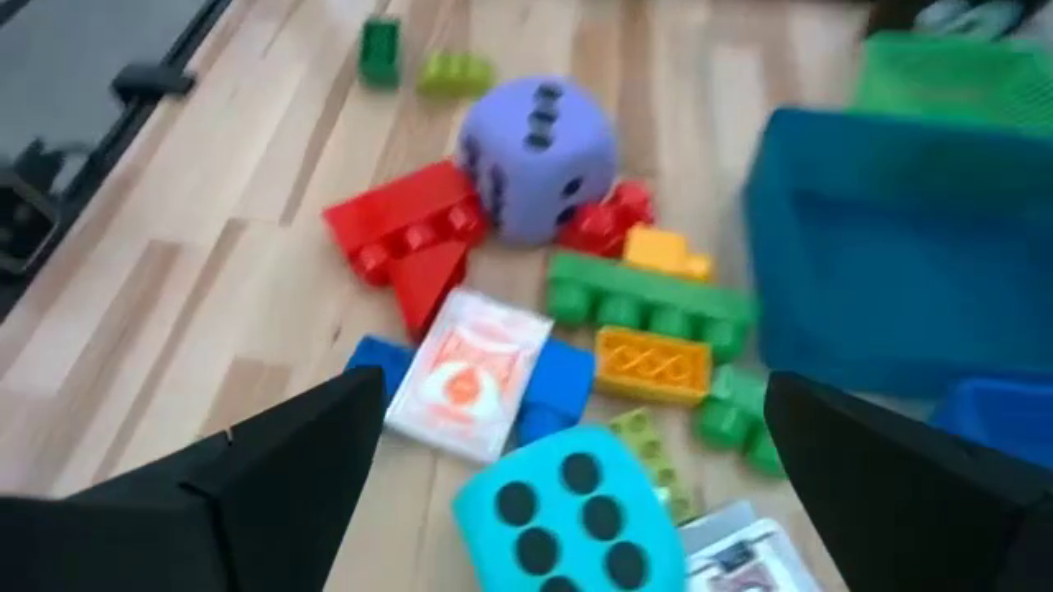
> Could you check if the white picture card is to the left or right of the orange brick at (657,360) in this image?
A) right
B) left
B
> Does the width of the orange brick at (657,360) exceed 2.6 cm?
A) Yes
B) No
A
